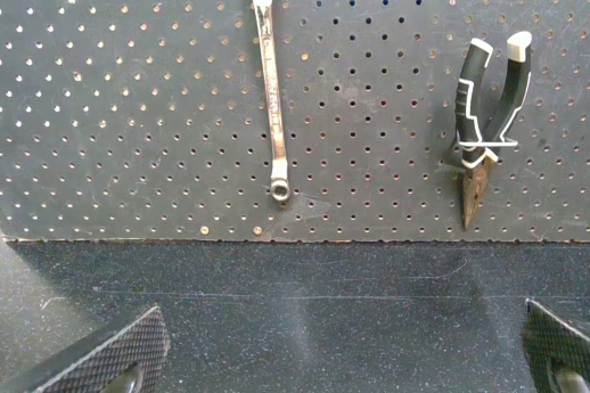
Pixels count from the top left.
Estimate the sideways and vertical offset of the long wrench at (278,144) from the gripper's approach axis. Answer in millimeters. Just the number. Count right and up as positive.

[-65, -35]

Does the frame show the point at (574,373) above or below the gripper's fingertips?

below

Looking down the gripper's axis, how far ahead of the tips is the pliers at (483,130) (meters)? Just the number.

0.230

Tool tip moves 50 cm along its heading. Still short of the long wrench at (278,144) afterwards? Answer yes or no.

no

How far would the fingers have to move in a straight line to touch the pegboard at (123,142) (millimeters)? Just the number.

316

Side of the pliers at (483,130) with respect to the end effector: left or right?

right

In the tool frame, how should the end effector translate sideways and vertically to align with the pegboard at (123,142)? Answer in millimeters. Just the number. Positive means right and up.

[-209, -38]

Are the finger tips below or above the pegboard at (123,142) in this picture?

below

